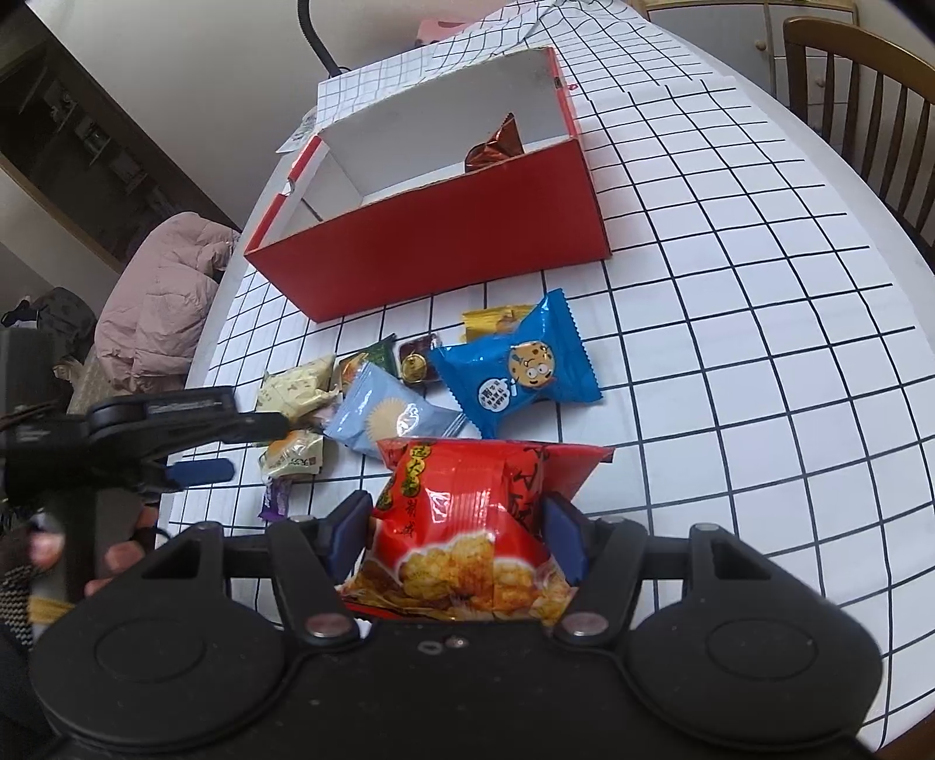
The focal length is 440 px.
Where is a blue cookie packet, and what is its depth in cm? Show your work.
Location: (518, 375)
Edges: (452, 392), (582, 343)
Apparent size = √((582 - 452)² + (392 - 343)²) = 139 px
True size ≈ 8.1 cm
Depth = focal length · true size / apparent size = 440 · 8.1 / 139 = 25.6 cm
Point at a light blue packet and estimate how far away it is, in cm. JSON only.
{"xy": [389, 418], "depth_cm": 28.1}
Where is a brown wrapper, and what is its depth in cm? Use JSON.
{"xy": [494, 147], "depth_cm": 32.8}
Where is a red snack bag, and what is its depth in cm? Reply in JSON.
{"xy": [468, 527], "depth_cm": 11.9}
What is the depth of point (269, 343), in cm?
43.0
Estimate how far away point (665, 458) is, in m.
0.223
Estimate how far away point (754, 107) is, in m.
0.309
